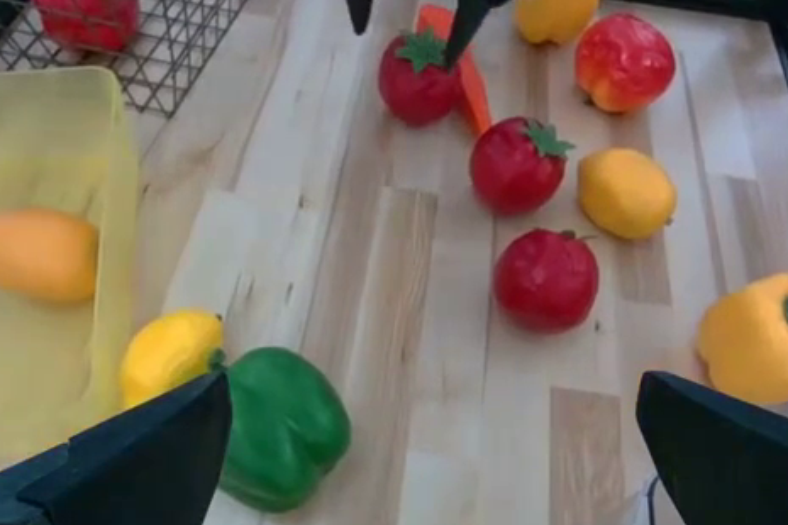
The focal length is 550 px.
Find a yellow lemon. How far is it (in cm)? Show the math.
Position in the image: (626, 187)
Opposite edges: (627, 149), (627, 237)
Apparent size = 237 - 149 = 88 px
Actual size ≈ 6.4 cm
Depth = focal length * actual size / apparent size = 550 * 6.4 / 88 = 40.0 cm
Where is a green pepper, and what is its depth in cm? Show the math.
Position in the image: (290, 419)
Opposite edges: (282, 510), (292, 352)
Apparent size = sqrt((292 - 282)^2 + (510 - 352)^2) = 158 px
Actual size ≈ 7.9 cm
Depth = focal length * actual size / apparent size = 550 * 7.9 / 158 = 27.5 cm
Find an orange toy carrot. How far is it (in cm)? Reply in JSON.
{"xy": [475, 114], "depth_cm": 44.9}
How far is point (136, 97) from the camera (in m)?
0.461
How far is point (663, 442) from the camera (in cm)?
9.8
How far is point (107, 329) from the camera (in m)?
0.312
